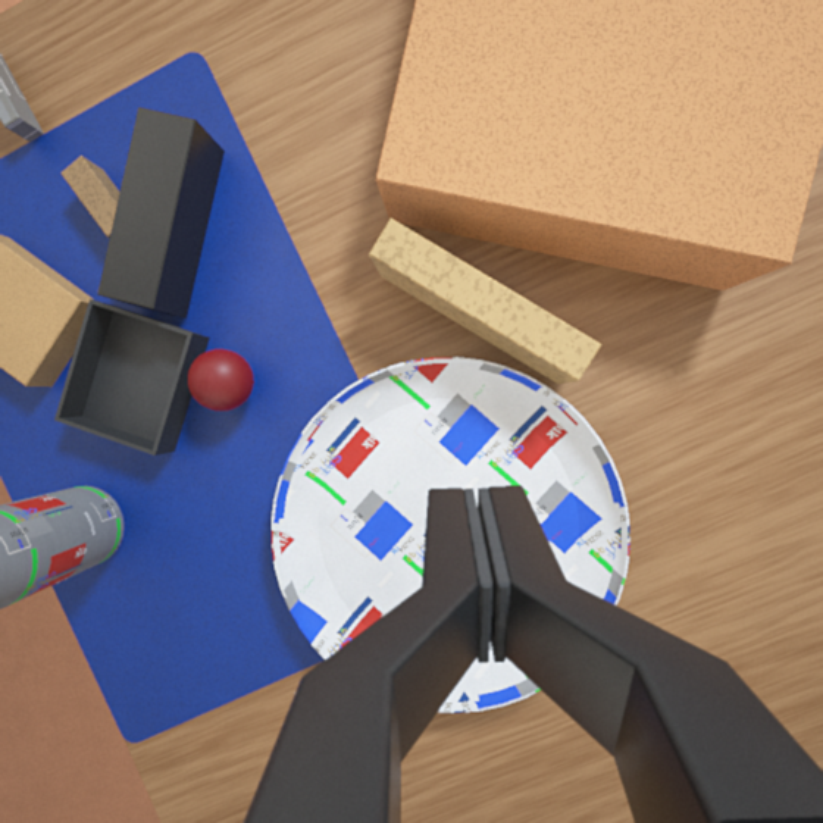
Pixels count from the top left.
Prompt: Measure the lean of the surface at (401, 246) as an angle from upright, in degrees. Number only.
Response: 90

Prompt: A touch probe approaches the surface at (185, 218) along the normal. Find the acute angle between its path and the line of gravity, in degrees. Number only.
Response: 90

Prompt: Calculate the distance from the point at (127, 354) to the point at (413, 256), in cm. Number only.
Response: 20.4

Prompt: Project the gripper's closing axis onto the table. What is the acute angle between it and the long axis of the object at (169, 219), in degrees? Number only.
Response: 74

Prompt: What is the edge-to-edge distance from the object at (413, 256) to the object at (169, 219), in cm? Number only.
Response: 11.9

